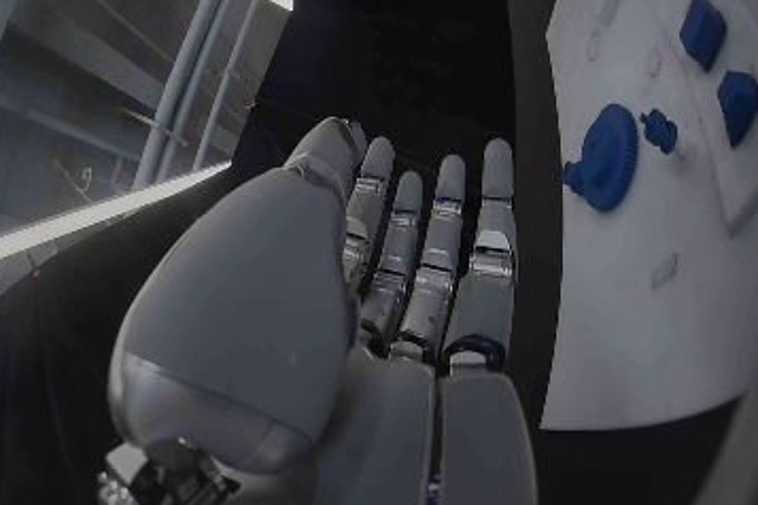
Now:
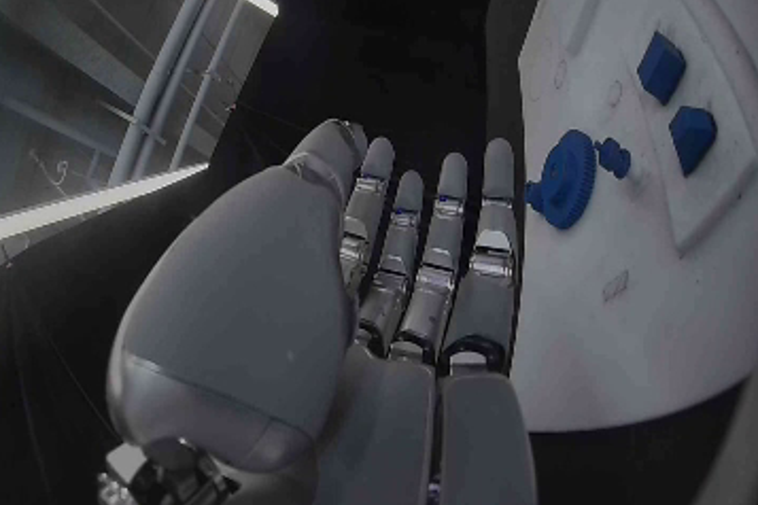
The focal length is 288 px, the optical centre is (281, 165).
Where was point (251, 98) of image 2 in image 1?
[272, 94]
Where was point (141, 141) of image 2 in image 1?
[163, 144]
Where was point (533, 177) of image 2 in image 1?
[572, 157]
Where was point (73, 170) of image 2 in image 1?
[97, 177]
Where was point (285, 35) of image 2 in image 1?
[302, 28]
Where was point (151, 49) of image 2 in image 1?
[169, 53]
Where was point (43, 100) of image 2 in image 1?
[65, 111]
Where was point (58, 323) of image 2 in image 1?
[86, 329]
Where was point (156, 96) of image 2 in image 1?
[176, 98]
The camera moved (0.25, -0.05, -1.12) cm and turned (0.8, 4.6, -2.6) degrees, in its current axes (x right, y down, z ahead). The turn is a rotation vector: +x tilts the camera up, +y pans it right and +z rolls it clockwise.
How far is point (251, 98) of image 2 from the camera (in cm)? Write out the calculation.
In image 1: (272, 94)
Lens distortion: too large to triangulate
Depth by eye ≈ 166.1 cm
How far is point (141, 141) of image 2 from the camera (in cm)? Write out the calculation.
In image 1: (163, 144)
Lens distortion: too large to triangulate
Depth by eye ≈ 215.1 cm
